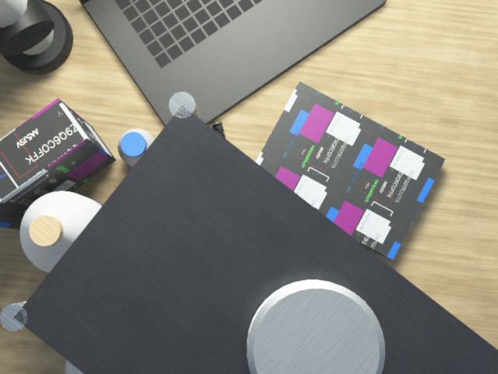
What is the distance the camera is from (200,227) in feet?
1.926

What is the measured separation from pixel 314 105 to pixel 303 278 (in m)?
0.601

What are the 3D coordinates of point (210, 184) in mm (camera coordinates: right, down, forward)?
(-25, -2, 589)

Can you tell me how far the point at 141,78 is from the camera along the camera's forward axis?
46.60 inches

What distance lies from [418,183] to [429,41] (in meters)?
0.197

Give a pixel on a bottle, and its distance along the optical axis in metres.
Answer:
[134,145], 1.086 metres

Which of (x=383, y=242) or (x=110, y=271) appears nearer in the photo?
(x=110, y=271)

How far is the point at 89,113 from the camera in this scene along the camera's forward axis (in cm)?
119.2

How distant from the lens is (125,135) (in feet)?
3.565

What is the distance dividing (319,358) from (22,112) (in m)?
0.760

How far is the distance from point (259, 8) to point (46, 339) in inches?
28.02

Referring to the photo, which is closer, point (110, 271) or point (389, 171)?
point (110, 271)

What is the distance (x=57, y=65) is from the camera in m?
1.181

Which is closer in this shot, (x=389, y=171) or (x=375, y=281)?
(x=375, y=281)

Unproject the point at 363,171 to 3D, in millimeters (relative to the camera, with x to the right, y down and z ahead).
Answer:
(148, -20, 1154)

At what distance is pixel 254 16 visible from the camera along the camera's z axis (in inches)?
46.86

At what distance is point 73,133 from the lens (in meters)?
0.971

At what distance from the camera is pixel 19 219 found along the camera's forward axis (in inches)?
43.98
